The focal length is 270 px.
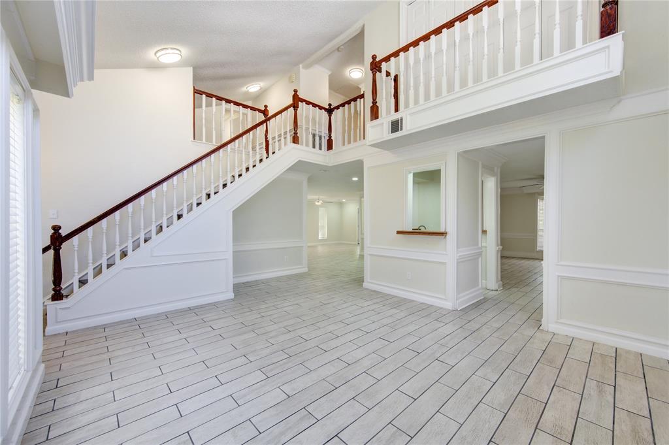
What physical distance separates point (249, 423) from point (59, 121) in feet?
16.7

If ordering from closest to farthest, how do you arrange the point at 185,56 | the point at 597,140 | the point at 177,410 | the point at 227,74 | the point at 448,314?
the point at 177,410 < the point at 597,140 < the point at 448,314 < the point at 185,56 < the point at 227,74

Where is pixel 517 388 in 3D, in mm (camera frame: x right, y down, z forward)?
(1358, 1234, 2031)

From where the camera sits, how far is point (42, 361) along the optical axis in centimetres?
240

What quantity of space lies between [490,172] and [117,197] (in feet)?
20.6

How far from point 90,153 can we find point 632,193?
6.90 metres

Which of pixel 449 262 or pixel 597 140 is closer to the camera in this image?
pixel 597 140

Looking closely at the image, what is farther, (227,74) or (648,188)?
(227,74)

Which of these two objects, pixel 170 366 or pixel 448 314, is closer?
pixel 170 366

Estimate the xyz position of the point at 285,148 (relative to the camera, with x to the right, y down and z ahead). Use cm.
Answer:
(-89, -135, 493)

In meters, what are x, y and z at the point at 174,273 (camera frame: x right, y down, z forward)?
(-2.26, 0.72, 3.85)

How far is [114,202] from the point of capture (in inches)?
173

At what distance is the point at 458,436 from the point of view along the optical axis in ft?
5.19

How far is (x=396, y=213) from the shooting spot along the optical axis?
4566 millimetres

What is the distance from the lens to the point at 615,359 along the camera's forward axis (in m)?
2.48

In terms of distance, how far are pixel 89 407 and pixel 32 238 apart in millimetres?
1273

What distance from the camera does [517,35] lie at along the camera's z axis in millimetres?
2756

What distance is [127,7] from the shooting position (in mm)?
3396

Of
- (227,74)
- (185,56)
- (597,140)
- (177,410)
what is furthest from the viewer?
(227,74)

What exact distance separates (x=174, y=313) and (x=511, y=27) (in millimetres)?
5753

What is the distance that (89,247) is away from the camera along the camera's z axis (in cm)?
317

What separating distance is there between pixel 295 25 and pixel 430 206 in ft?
12.4

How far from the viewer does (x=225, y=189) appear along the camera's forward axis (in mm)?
4285
